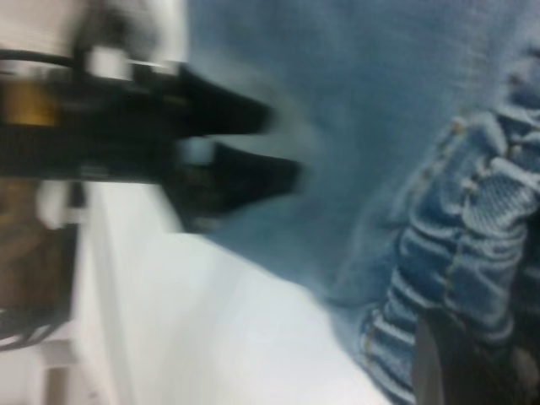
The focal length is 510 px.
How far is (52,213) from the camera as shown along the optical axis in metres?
1.664

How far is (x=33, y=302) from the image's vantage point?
6.259 ft

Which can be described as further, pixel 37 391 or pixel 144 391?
pixel 37 391

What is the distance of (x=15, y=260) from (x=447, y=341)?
1.957 m

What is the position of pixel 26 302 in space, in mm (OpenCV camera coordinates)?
(-877, 351, 1902)

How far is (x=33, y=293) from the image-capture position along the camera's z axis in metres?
1.896

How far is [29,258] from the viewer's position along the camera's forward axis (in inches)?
72.34

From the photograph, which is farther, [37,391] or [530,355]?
[37,391]

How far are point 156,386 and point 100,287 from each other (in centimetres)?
26.0

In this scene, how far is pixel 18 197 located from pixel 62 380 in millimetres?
1644

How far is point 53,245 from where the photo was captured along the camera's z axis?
1840 millimetres

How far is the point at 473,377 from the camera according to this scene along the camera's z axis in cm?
9.1

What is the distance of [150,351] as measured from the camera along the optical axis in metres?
0.550

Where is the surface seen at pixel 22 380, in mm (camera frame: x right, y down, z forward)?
(-1486, 1064, 3164)

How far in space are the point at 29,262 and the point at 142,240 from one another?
1.432m

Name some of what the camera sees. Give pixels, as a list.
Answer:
- ruffled waistband [456,254]

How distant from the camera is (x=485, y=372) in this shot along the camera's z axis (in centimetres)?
9.3

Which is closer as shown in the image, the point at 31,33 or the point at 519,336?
the point at 519,336
